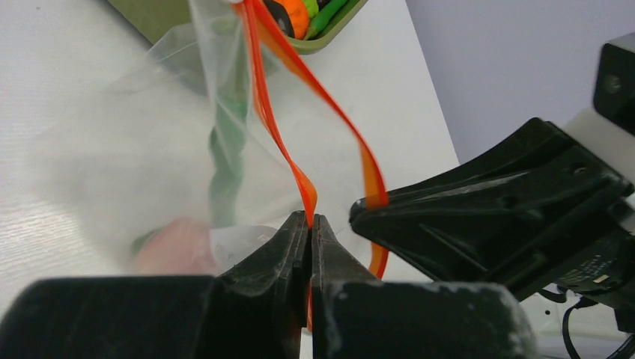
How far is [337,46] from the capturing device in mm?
589

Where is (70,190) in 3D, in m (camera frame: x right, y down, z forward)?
(-0.229, 0.006, 0.293)

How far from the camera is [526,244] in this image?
16.8 cm

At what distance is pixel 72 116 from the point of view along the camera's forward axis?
0.307 m

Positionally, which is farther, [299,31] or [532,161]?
[299,31]

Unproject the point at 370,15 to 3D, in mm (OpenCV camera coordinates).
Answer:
(102, -356, 683)

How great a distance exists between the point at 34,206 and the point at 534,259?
0.373 meters

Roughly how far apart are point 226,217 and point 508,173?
29.0 centimetres

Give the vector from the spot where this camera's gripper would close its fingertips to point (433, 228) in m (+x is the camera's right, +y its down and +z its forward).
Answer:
(0.066, 0.008, 0.028)

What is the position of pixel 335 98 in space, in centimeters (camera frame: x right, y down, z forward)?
(2.3, -14.5, 55.2)

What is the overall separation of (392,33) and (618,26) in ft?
1.328

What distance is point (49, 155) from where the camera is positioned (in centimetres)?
28.8

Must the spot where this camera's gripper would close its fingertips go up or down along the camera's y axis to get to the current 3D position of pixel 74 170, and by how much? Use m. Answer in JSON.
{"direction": "up", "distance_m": 0.028}

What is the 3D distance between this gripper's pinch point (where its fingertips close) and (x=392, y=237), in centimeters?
5.7

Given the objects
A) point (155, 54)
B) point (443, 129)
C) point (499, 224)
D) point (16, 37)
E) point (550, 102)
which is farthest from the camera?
point (443, 129)

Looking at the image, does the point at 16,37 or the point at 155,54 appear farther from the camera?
the point at 155,54

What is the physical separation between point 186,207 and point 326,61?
35.0 centimetres

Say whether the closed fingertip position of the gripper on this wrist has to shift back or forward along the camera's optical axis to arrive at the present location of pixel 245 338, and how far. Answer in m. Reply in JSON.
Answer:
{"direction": "back", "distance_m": 0.100}

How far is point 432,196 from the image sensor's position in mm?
178

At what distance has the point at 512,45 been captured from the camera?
2.258ft

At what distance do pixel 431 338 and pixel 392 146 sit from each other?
0.614 metres

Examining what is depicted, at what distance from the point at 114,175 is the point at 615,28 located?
82.4 cm

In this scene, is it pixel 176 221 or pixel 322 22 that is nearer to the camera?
pixel 176 221

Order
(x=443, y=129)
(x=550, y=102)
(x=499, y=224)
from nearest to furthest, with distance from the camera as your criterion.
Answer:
1. (x=499, y=224)
2. (x=550, y=102)
3. (x=443, y=129)

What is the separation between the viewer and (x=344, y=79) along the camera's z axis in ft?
1.903

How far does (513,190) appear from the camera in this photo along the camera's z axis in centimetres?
16.2

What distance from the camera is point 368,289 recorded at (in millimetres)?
34
